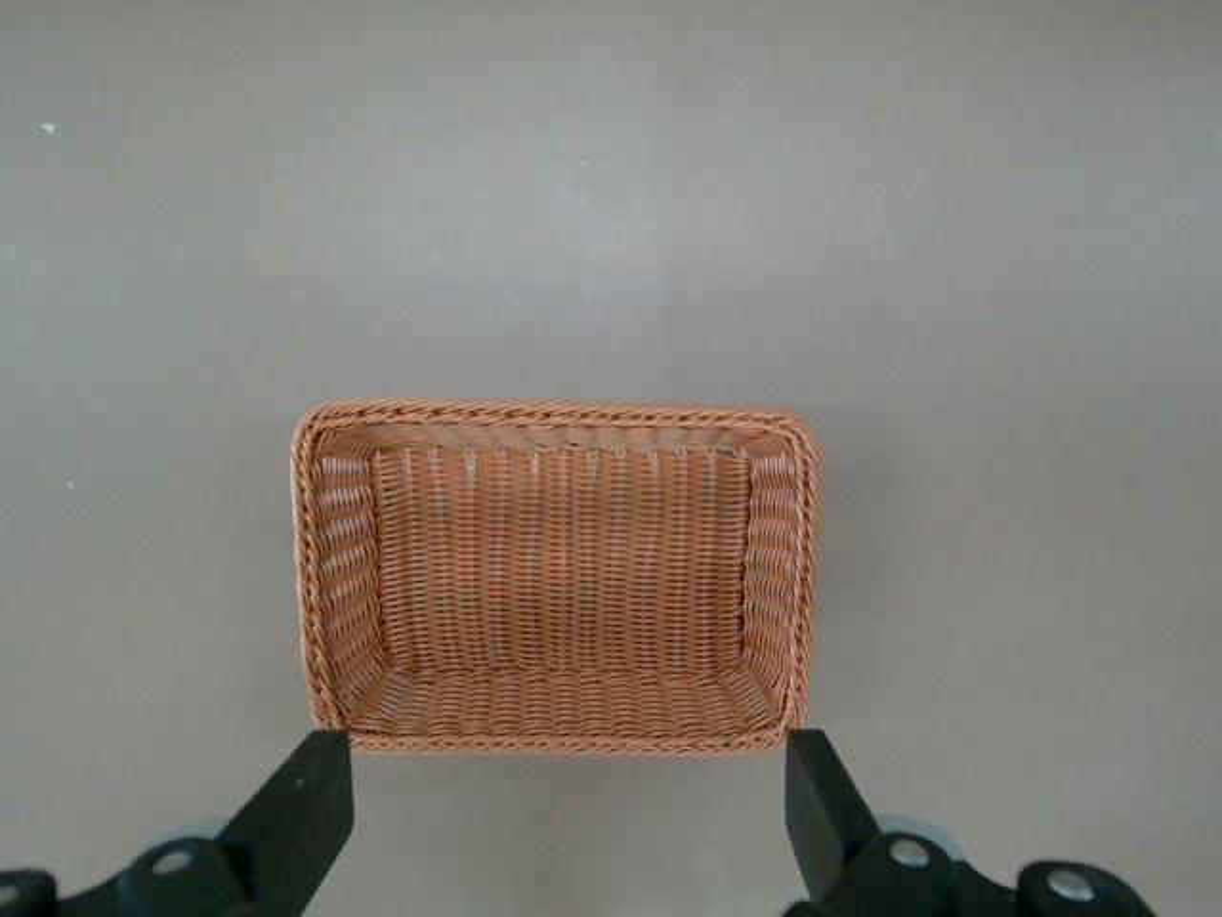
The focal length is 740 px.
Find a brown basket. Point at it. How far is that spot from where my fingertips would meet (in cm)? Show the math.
Where the fingertips would meet: pixel (570, 746), depth ≈ 16.4 cm
Brown basket: pixel (531, 577), depth ≈ 55.2 cm
Ahead = object depth − fingertip depth = 55.2 − 16.4 = 38.8 cm
Right of the fingertips ≈ -5.3 cm
Down from the fingertips ≈ 2.0 cm
Straight-line distance = √(ahead² + right² + down²) = √(38.8² + (-5.3)² + 2.0²) = 39.2 cm
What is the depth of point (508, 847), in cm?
59.2
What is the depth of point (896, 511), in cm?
55.2
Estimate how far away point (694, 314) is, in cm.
52.3
